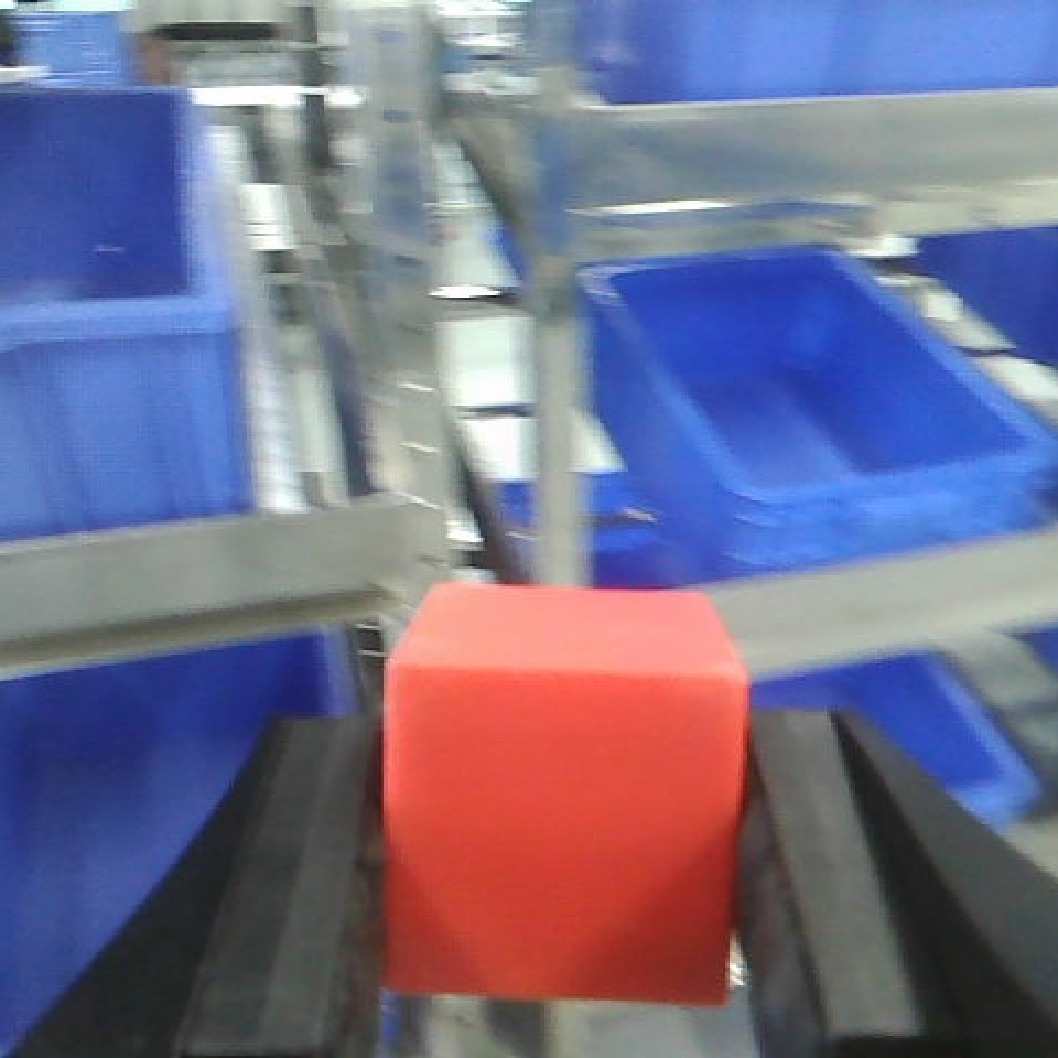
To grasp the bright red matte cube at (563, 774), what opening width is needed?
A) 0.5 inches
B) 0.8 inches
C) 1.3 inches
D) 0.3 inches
C
